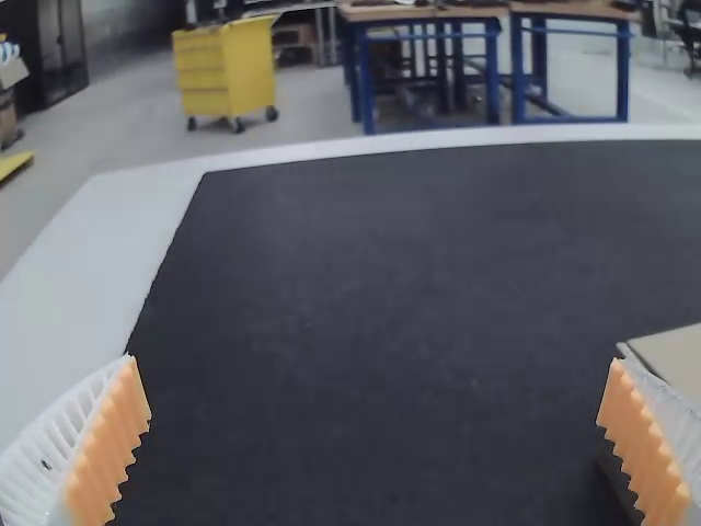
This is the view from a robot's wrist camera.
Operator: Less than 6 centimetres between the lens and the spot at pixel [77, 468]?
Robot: Nope
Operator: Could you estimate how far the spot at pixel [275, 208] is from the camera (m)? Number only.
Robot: 0.760
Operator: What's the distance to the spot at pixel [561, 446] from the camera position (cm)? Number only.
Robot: 36.0
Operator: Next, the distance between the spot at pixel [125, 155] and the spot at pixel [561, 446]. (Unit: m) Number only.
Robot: 4.444
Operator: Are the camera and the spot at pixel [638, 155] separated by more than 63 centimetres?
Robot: Yep
